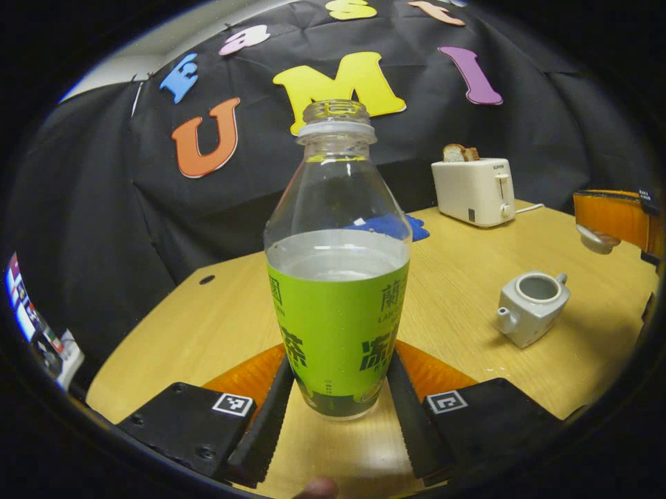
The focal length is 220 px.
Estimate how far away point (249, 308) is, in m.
0.34
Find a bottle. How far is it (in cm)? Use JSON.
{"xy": [339, 231], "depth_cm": 7.4}
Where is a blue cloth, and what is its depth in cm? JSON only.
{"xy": [382, 224], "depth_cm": 7.7}
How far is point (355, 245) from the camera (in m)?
0.07
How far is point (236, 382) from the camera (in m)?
0.08
